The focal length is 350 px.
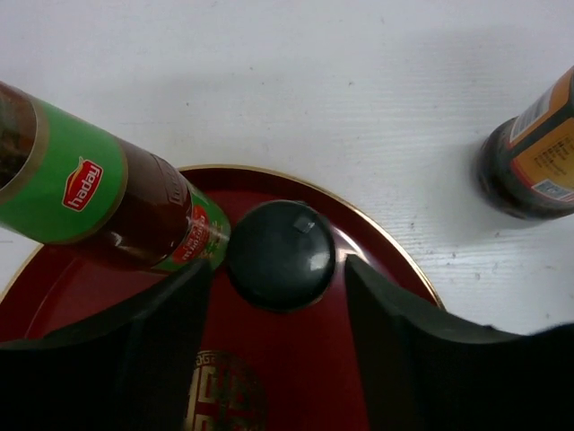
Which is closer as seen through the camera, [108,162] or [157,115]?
[108,162]

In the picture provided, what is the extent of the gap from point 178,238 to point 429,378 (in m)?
0.116

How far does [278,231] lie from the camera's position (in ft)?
0.416

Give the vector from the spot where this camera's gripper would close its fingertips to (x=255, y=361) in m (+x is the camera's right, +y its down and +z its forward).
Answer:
(-0.016, 0.070, 0.071)

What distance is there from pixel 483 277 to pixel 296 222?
0.154 metres

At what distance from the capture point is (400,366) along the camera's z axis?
0.077 metres

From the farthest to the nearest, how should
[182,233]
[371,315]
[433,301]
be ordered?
[433,301] → [182,233] → [371,315]

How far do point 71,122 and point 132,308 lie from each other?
54 millimetres

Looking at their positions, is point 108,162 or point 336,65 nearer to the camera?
point 108,162

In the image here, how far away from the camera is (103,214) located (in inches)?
4.28

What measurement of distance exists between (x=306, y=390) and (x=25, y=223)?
0.579 feet

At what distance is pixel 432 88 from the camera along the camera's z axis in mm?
248

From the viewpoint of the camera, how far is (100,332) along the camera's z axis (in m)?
0.073

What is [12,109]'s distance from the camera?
0.079 metres

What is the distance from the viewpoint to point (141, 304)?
9.3 cm

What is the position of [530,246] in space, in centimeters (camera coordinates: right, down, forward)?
(15.2, 1.7, 21.9)

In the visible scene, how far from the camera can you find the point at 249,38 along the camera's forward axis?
273mm

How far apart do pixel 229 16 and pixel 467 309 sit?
27.6cm

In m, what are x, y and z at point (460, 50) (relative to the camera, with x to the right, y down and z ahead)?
(0.124, -0.121, 0.252)

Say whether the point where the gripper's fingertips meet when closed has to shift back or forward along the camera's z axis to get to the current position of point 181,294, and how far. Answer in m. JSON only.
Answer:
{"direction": "back", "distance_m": 0.038}

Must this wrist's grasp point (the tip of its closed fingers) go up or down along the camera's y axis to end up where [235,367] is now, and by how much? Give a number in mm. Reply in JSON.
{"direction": "down", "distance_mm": 74}

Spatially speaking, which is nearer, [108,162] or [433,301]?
[108,162]

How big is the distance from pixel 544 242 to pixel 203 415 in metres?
0.239

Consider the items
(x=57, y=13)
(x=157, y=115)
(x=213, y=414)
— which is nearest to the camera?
(x=213, y=414)

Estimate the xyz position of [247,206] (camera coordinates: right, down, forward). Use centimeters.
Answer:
(-2.8, -0.8, 24.1)

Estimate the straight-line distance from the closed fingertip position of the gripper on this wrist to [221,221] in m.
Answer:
0.064

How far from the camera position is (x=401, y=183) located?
23.6cm
